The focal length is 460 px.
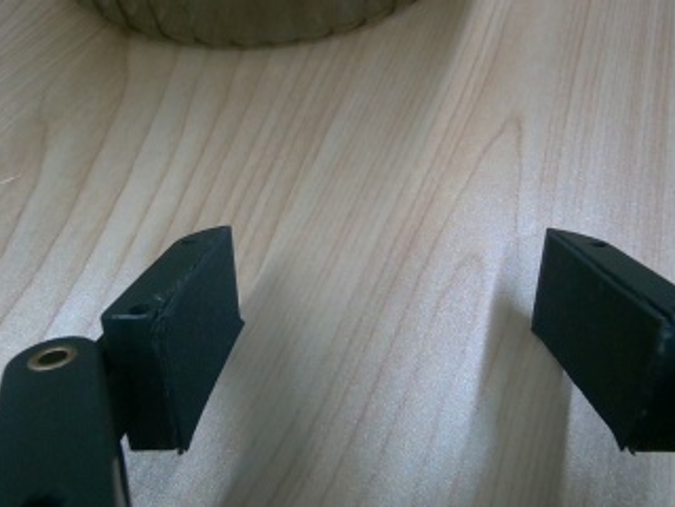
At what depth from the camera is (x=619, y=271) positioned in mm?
73

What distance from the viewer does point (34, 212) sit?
11.9cm

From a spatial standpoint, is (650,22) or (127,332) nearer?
(127,332)

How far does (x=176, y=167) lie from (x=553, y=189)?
0.334 feet

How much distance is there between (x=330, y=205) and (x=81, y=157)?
0.231 ft

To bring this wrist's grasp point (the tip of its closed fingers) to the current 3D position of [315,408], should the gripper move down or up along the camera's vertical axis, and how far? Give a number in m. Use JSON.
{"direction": "down", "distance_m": 0.026}

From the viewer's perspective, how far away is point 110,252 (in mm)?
113

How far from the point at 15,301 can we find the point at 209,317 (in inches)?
2.35

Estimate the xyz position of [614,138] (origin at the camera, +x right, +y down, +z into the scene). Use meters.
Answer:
(0.080, -0.033, 0.128)

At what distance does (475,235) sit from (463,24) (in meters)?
0.082

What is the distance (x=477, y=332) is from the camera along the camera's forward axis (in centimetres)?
10.3

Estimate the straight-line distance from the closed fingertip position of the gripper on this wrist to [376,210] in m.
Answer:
0.019

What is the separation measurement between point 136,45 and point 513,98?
0.120 m

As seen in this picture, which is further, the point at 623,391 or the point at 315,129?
the point at 315,129

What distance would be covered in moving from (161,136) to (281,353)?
0.073m

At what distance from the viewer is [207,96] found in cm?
13.7

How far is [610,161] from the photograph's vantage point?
4.90 inches

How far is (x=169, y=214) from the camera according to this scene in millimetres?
118

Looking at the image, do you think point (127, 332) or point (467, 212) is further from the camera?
point (467, 212)

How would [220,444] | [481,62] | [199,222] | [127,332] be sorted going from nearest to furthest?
[127,332]
[220,444]
[199,222]
[481,62]

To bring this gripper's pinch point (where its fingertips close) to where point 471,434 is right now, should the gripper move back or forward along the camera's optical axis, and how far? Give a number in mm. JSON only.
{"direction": "back", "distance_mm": 19}

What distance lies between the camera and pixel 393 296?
0.107 meters

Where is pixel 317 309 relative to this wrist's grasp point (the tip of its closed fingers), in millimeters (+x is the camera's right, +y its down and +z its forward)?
(-18, 6, -6)

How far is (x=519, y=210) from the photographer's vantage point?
117 millimetres

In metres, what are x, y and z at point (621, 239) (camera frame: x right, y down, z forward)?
(0.072, -0.003, 0.113)

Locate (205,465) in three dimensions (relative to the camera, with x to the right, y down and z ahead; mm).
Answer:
(-26, 42, 91)

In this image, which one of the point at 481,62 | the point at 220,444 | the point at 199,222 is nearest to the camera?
the point at 220,444
